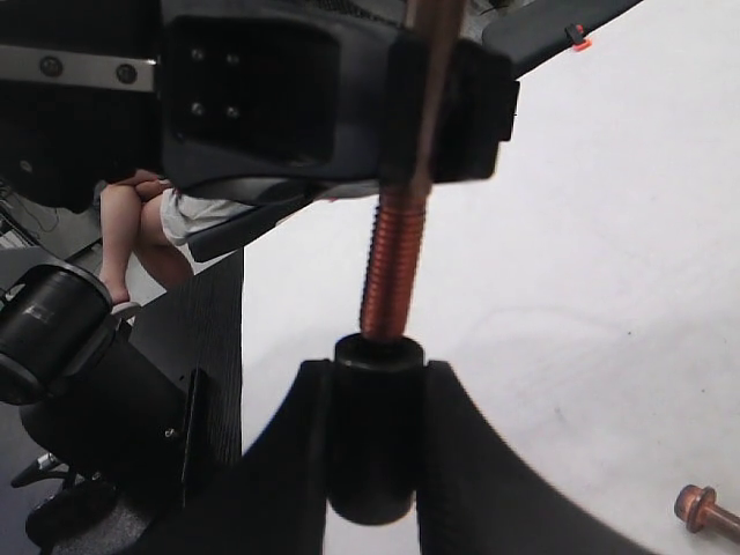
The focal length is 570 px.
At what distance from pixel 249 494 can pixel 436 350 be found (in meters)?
0.320

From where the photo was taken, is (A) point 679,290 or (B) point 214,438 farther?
(B) point 214,438

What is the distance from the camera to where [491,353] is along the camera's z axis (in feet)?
1.184

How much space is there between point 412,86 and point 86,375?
0.415 m

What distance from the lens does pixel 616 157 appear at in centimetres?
44.9

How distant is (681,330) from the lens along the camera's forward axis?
30.7 cm

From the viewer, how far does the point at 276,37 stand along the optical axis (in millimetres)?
107

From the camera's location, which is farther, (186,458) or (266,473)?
(186,458)

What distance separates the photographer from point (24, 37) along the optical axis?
0.140 metres

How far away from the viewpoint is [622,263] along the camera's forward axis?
36.4cm

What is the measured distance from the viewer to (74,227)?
3.079m

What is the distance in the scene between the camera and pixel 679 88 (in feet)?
1.567

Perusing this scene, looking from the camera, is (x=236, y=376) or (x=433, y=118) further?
(x=236, y=376)

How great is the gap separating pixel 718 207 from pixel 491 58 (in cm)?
32.9

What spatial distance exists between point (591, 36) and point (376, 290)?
2.088 feet

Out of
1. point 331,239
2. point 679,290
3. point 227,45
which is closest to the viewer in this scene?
point 227,45

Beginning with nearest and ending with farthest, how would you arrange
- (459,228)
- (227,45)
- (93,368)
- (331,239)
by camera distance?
(227,45) → (93,368) → (459,228) → (331,239)

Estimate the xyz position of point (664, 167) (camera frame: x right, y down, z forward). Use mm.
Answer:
(207, -61, 413)

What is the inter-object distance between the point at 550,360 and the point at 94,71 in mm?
279

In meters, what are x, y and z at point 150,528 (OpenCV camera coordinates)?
(-0.156, 0.191, 0.395)

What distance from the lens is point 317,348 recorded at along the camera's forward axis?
459 mm

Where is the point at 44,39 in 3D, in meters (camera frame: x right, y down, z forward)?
(-0.081, -0.052, 0.140)
